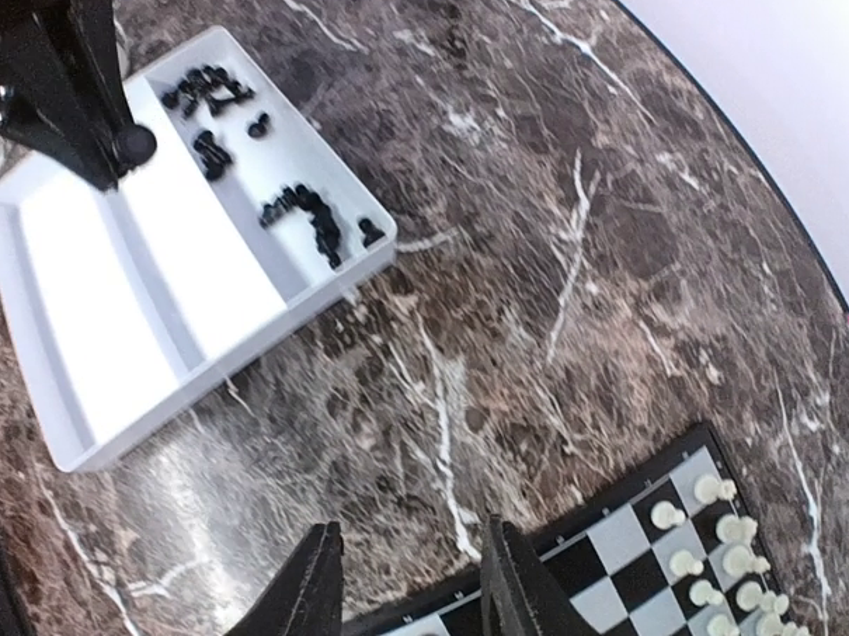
Which way is the shallow white plastic tray at (x=145, y=291), left or right of the gripper jaws? Left.
370 mm forward along the gripper axis — would that still leave it short of the shallow white plastic tray at (x=145, y=291)? Reply YES or NO. NO.
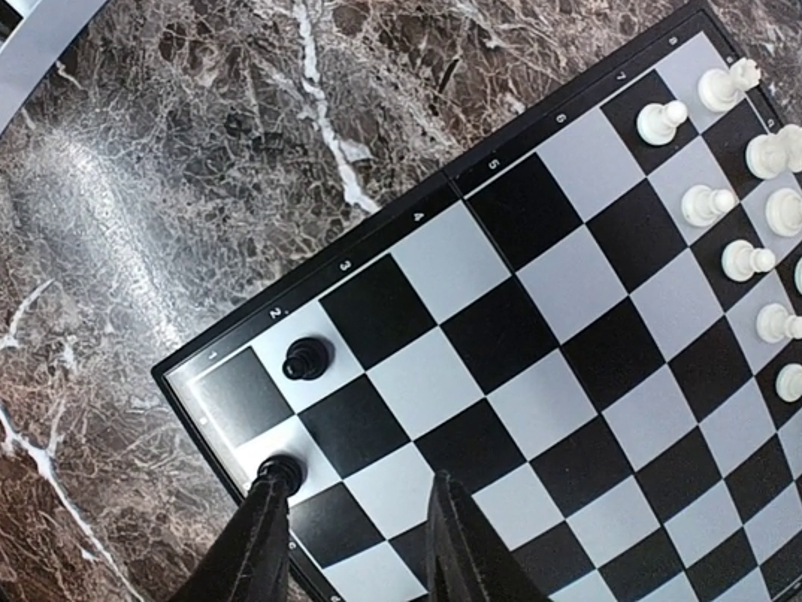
Which way is the small black pawn at (x=308, y=354), left or right of the gripper jaws? Left.
100 mm forward along the gripper axis — would that still leave it short of the small black pawn at (x=308, y=354)? Reply YES or NO. NO.
